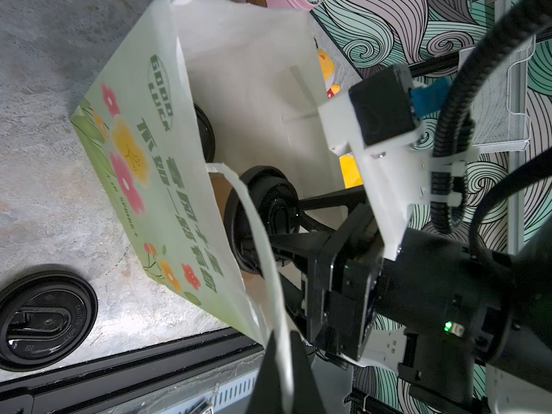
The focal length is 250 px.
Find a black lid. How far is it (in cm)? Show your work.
Position in the image: (38, 319)
Edge pixels: (17, 280), (58, 360)
Apparent span = sqrt((58 - 17)^2 + (360 - 280)^2) = 90 px
Real span: about 8.7 cm
Depth = focal length * real span / apparent span = 250 * 8.7 / 90 = 24.2 cm
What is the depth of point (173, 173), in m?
0.152
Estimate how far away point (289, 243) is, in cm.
16.0
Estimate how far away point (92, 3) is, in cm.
30.2
